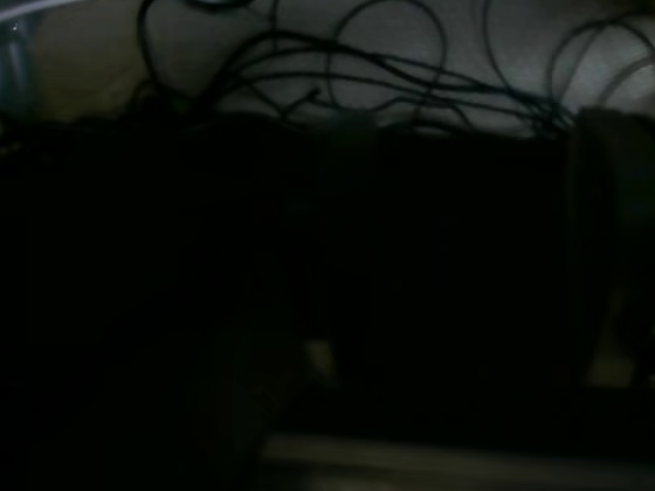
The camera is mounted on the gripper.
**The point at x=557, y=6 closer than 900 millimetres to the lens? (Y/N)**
Y

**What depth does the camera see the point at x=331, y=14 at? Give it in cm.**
65.1

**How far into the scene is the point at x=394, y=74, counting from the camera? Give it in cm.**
64.8

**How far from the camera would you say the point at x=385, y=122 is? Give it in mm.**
672

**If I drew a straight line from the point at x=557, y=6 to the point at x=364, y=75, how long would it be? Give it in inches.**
8.2

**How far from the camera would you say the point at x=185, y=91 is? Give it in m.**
0.736

